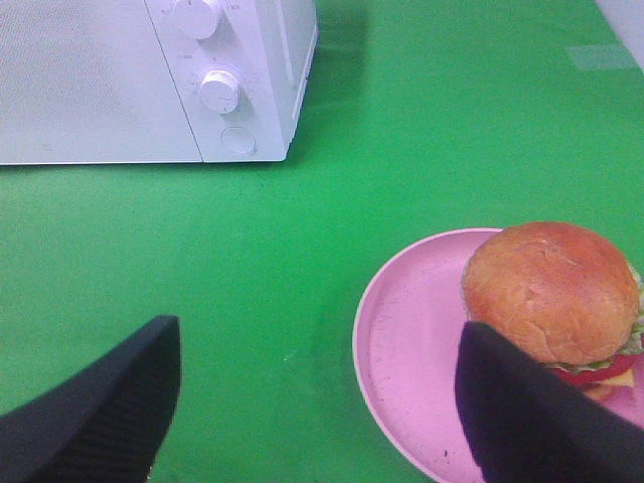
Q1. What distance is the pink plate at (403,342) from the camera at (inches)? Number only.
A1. 15.2

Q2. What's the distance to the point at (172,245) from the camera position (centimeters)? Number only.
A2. 49.4

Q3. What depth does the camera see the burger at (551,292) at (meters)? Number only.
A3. 0.296

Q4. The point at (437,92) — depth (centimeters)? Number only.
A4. 61.6

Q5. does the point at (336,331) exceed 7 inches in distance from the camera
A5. yes

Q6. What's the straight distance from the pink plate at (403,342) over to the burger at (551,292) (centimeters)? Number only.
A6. 12.6

